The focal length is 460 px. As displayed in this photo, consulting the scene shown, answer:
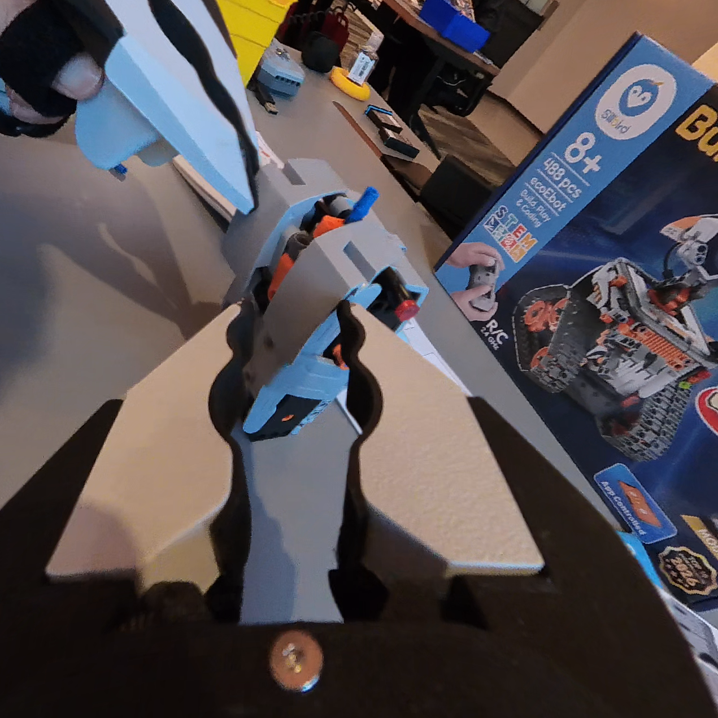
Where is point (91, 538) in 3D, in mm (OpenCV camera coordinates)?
(-40, 26, 64)

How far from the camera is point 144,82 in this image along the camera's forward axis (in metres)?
0.135

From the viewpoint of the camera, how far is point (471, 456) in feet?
0.276

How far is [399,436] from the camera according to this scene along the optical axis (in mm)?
87

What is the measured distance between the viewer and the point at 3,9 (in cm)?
13.2

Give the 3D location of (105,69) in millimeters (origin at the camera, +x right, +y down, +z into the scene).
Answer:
(-82, -93, 133)

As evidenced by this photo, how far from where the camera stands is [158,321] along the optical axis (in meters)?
0.234

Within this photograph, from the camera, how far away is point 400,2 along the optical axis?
2050 millimetres

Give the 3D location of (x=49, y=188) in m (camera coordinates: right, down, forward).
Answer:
(-0.185, -0.101, 0.245)

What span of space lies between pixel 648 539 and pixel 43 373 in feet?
1.296

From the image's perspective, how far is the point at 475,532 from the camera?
0.234 ft

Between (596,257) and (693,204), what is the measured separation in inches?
2.41

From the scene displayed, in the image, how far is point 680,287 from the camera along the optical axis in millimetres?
321

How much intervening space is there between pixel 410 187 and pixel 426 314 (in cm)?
25.3

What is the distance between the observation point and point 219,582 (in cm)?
17.6
